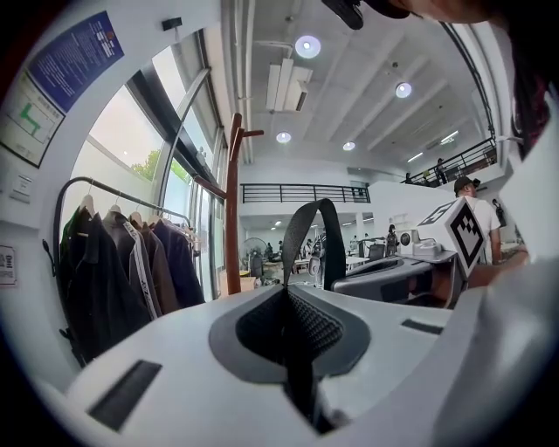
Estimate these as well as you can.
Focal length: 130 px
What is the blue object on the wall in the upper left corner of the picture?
It is a sign or poster with printed text.
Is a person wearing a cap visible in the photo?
Yes, on the right side.
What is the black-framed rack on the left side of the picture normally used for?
Hanging clothes
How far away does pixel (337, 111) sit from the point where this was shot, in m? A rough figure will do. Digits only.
3.6
